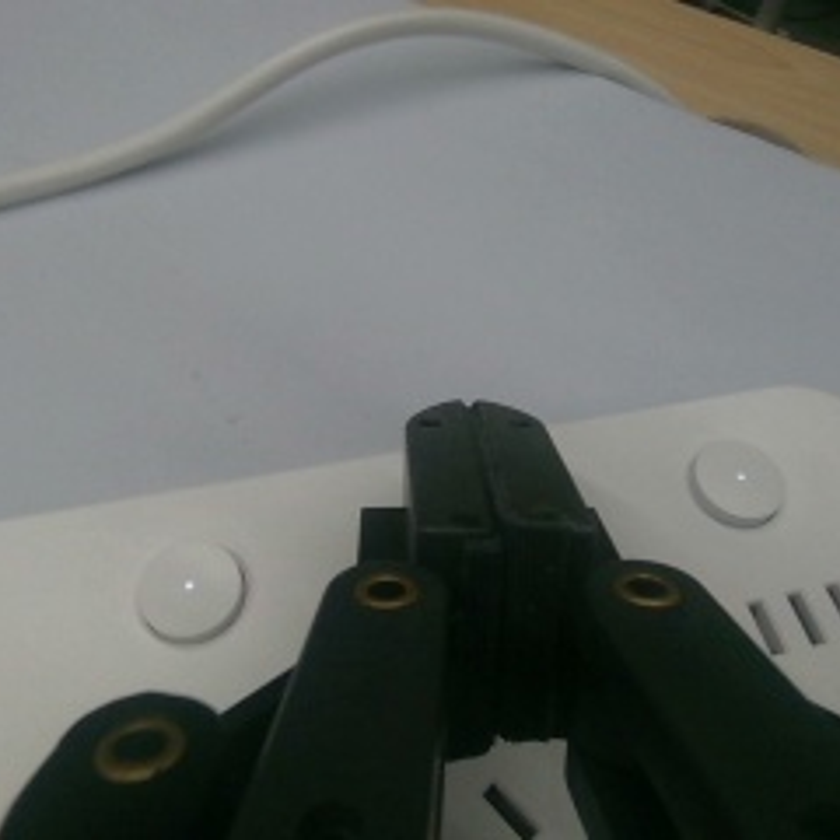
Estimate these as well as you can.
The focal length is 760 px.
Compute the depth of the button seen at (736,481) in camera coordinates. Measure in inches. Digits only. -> 4.6
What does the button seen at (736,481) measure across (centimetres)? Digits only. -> 1.4
